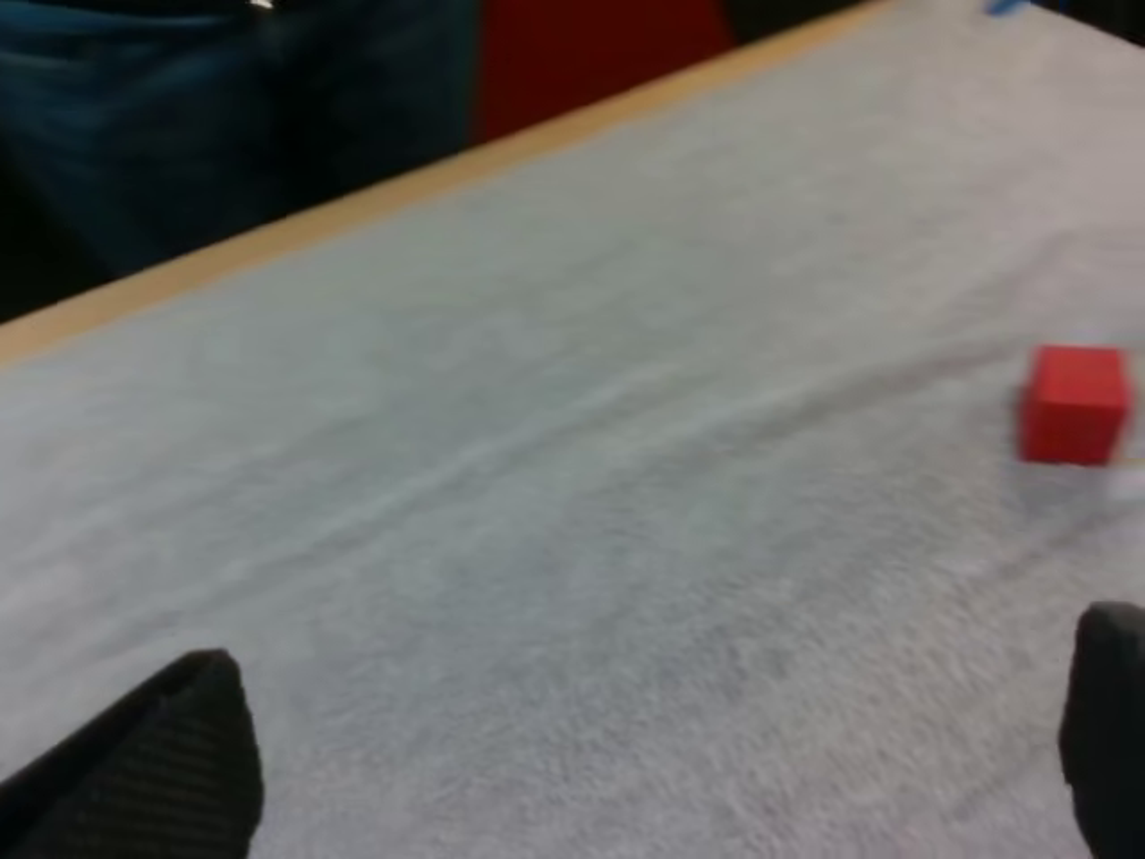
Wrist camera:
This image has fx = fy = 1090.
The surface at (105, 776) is 12.2 inches above the work surface.
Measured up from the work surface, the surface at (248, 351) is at 0.0 inches.
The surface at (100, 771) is 12.2 inches above the work surface.
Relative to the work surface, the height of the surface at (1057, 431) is 0.7 inches.
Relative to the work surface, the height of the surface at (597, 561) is 0.0 inches.
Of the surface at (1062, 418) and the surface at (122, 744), the surface at (122, 744) is higher.
